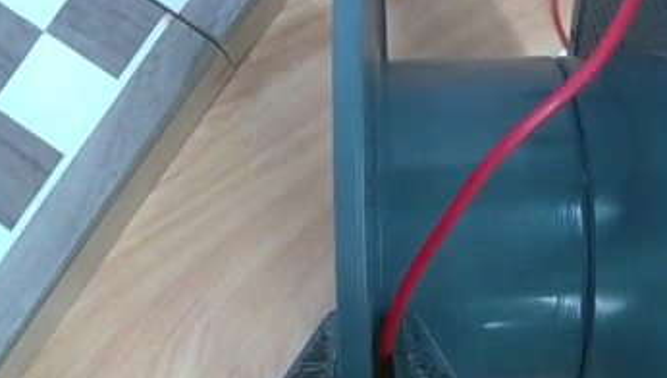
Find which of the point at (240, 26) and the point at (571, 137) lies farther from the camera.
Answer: the point at (240, 26)
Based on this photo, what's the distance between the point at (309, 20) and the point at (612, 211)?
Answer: 0.178 meters
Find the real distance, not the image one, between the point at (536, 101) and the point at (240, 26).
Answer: 0.145 meters
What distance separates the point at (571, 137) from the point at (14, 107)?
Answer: 0.196 meters
